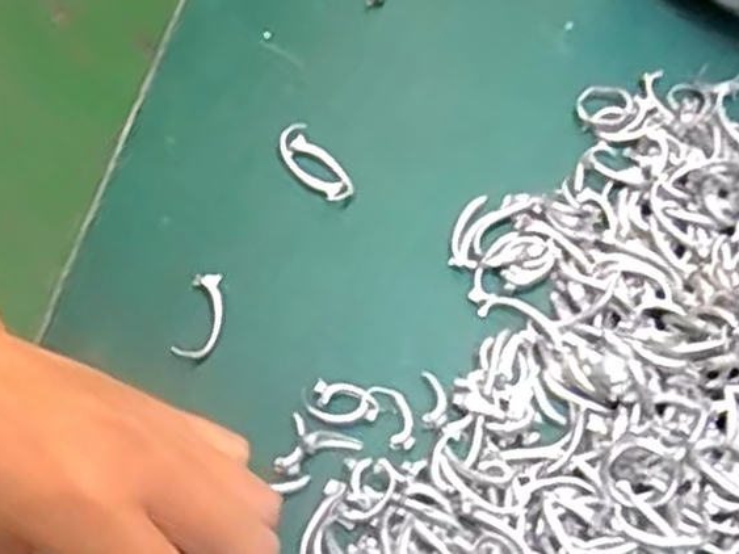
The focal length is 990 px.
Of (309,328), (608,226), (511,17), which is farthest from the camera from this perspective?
(511,17)

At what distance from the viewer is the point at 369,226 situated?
0.347m

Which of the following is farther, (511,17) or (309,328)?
(511,17)

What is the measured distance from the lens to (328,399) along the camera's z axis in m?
0.314

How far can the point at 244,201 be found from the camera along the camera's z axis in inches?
13.61

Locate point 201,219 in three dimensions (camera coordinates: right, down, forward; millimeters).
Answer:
(-58, -20, 339)

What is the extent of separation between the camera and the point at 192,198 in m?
0.343

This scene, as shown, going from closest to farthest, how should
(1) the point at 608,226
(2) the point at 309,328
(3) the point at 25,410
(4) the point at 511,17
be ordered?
(3) the point at 25,410 → (2) the point at 309,328 → (1) the point at 608,226 → (4) the point at 511,17

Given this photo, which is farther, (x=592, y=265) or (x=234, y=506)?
(x=592, y=265)

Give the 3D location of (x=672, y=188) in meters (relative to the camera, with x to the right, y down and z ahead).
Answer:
(0.110, -0.032, 0.363)

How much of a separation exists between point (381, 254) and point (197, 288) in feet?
0.211

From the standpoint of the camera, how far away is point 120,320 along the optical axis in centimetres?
31.9

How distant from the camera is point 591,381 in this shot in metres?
0.321

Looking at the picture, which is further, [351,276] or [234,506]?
[351,276]

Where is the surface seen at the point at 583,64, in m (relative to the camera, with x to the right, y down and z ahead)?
(0.084, -0.084, 0.393)

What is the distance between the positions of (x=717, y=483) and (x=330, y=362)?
124 mm

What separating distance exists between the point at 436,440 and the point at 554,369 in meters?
0.049

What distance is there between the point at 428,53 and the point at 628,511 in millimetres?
188

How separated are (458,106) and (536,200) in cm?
4.9

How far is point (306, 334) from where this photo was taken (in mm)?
322

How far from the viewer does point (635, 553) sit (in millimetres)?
292

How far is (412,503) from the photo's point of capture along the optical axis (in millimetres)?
297

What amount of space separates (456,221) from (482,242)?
0.47 inches
